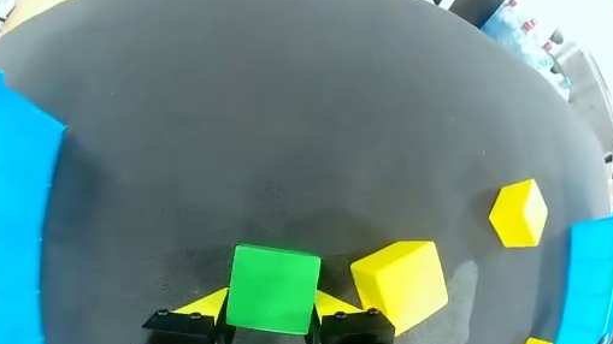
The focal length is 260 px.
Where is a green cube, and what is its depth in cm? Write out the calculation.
Position in the image: (272, 290)
Opposite edges: (228, 283), (314, 296)
Size in pixels = √((314 − 228)² + (296 − 283)²) = 87 px
True size ≈ 3.2 cm
Distance from the camera = focal length × true size / size in pixels = 260 × 3.2 / 87 = 9.6 cm
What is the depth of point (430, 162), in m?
0.12
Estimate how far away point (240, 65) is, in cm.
12.2
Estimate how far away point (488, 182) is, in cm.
11.8
